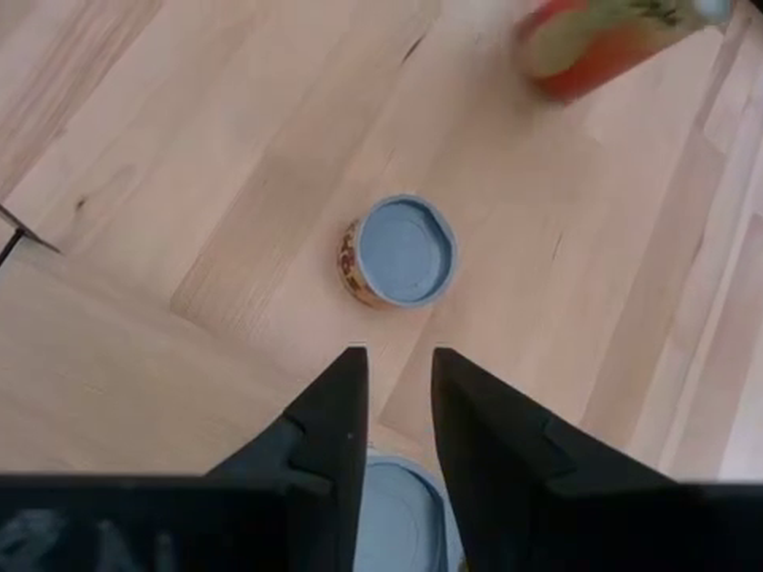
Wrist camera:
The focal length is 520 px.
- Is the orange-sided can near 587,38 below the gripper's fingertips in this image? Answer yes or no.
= no
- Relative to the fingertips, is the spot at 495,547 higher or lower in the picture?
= lower
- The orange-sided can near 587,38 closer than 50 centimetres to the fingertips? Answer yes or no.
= yes
